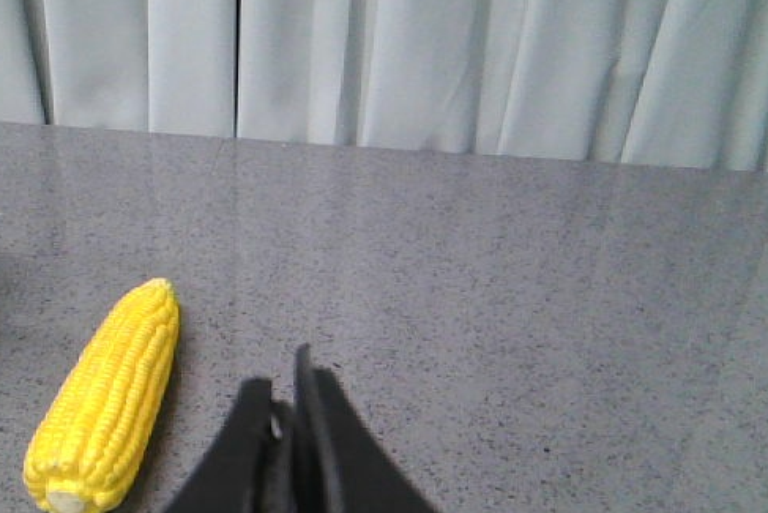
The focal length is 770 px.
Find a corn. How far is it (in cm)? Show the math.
Pixel: (85, 450)
Opposite edges: (68, 376), (154, 419)
Size in the image = sqrt((154 - 68)**2 + (419 - 376)**2) = 96 px
Real size ~ 4.8 cm
Depth = focal length * real size / size in the image = 770 * 4.8 / 96 = 38.5 cm
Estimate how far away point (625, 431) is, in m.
0.436
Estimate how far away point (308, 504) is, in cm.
9.4
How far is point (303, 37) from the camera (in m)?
0.749
